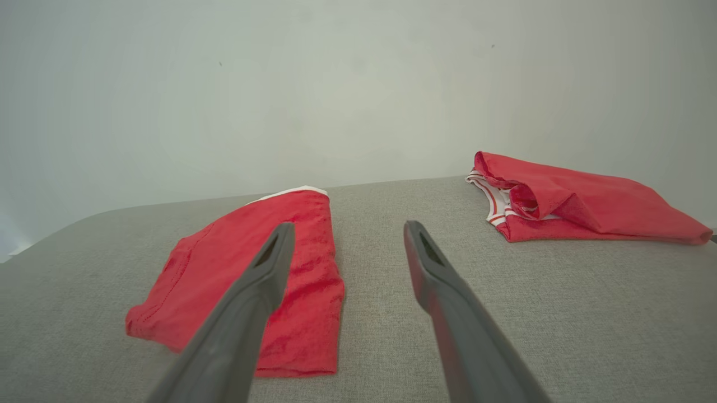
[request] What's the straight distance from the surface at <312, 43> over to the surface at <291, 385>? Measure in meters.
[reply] 0.610 meters
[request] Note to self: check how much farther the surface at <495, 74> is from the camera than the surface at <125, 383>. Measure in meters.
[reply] 0.345 meters
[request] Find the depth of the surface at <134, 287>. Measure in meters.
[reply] 0.303 meters
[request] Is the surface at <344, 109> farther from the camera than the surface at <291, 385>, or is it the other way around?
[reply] The surface at <344, 109>
